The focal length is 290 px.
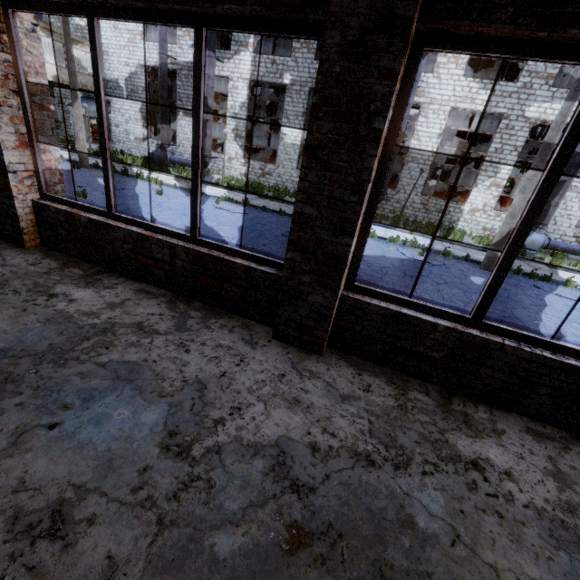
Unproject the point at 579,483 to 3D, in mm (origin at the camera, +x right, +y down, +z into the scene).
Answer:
(2287, 1529, 2291)

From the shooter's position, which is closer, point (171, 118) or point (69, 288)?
point (69, 288)

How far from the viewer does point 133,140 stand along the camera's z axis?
2539cm

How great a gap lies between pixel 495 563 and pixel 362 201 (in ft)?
8.34

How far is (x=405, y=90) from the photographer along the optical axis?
2.33m

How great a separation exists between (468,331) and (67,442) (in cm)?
334

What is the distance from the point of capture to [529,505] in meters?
2.06

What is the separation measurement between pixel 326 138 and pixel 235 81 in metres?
23.5

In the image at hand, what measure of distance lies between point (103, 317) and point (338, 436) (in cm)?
267

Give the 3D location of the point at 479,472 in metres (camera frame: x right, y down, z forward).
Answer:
(1.46, 1.40, 2.23)

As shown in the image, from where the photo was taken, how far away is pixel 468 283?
401 inches

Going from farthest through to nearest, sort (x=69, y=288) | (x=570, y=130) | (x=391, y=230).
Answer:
(x=391, y=230) > (x=69, y=288) > (x=570, y=130)

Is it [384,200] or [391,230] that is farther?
[384,200]

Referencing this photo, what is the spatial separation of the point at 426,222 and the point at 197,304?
63.6 ft

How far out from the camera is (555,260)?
600 inches

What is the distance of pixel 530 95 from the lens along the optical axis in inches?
632

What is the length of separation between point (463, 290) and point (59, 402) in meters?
10.4

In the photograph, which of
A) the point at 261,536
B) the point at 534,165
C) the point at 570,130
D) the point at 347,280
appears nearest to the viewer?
the point at 261,536

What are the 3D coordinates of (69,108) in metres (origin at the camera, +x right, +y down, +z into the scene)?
(-20.11, -16.55, 26.42)

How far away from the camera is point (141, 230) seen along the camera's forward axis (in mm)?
3707

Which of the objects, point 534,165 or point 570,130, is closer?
point 570,130

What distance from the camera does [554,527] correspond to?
1949 millimetres

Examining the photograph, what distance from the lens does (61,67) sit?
21.1 m
